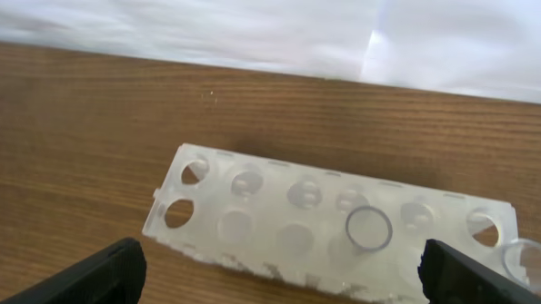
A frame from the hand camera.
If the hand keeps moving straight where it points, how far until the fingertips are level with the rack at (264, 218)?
~4.7 centimeters.
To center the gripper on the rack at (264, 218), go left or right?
Left.
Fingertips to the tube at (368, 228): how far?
~6.5 centimeters.
